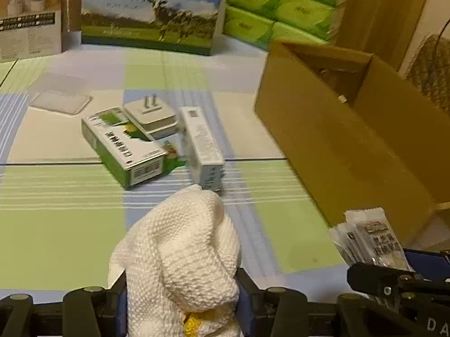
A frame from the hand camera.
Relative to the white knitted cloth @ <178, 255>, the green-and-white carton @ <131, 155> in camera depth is farther.
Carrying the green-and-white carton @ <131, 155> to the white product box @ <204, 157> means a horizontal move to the right in the frame.
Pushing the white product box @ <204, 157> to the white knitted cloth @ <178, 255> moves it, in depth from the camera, closer
